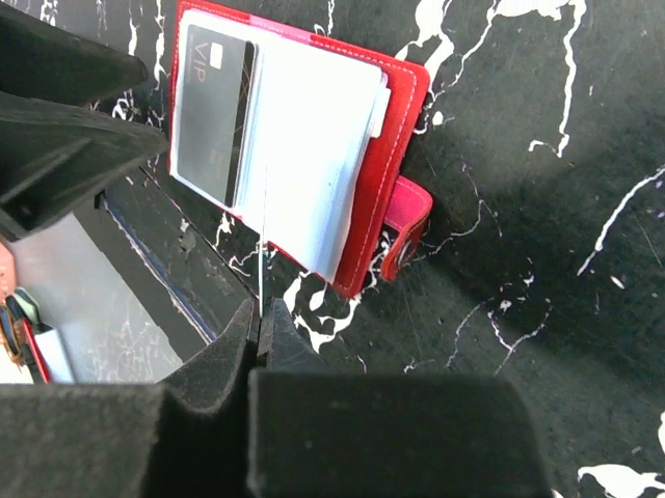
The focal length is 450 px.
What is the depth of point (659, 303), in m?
0.13
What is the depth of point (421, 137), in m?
0.17
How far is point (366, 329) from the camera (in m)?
0.22
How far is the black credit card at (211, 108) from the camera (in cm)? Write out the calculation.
Real size ~ 8.4 cm
Edge pixels: (200, 189), (222, 35)
Size in the image = sqrt((222 - 200)**2 + (189 - 35)**2) = 156 px
Distance from the camera = focal length * real size / size in the image = 450 * 8.4 / 156 = 24.2 cm
